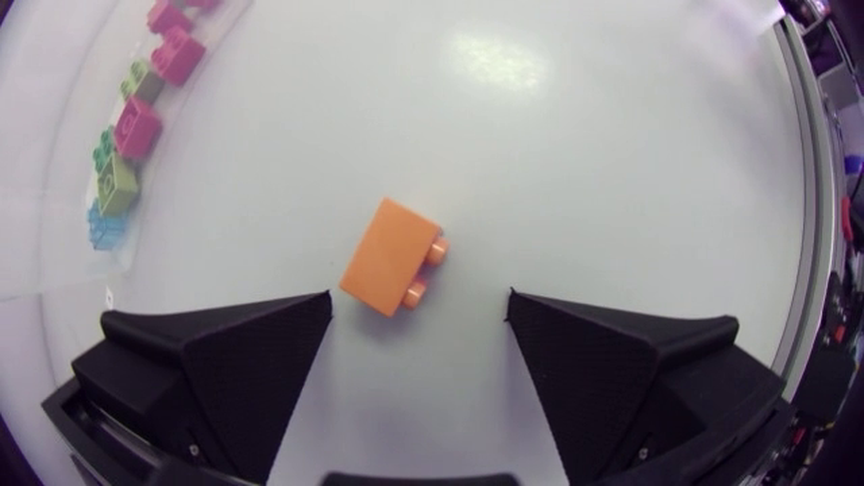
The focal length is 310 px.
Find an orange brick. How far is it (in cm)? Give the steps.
Location: (392, 257)
Edge pixels: (371, 308), (420, 215)
Span in pixels = sqrt((420 - 371)**2 + (308 - 215)**2) = 105 px
Physical span ~ 3.3 cm
Depth = focal length * physical span / span in pixels = 310 * 3.3 / 105 = 9.7 cm
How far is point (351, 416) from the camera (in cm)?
11.7
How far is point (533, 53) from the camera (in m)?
0.12
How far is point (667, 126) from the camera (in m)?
0.11
